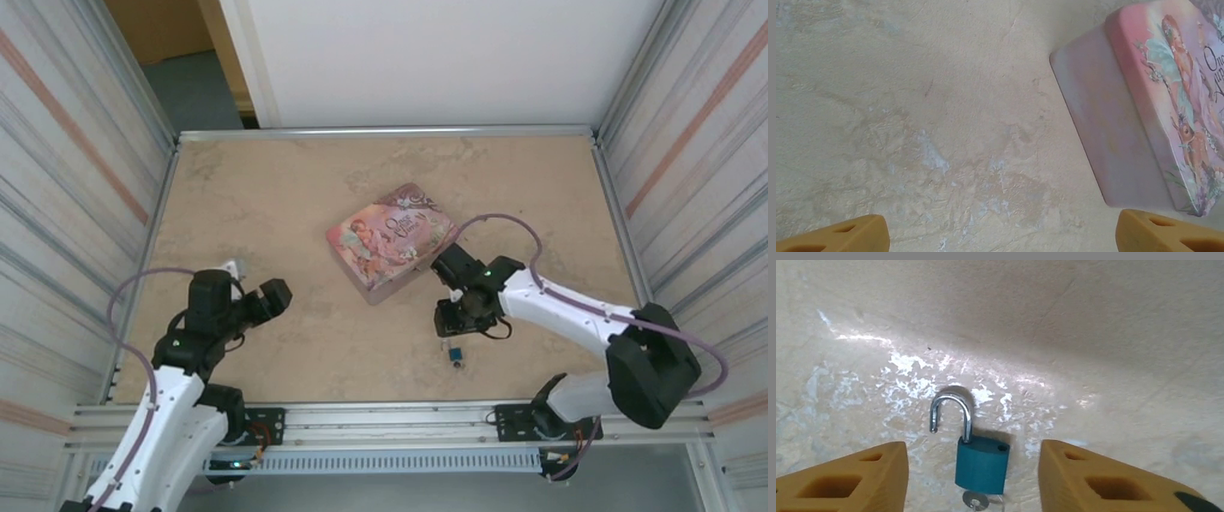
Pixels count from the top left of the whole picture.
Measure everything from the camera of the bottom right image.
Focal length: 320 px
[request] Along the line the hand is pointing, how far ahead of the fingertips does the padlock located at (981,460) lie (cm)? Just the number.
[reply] 3.6
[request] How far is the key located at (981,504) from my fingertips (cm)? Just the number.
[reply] 8.3
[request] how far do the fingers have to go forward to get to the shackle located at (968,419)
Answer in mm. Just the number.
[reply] 47
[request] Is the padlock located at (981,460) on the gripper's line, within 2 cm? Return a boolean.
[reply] False
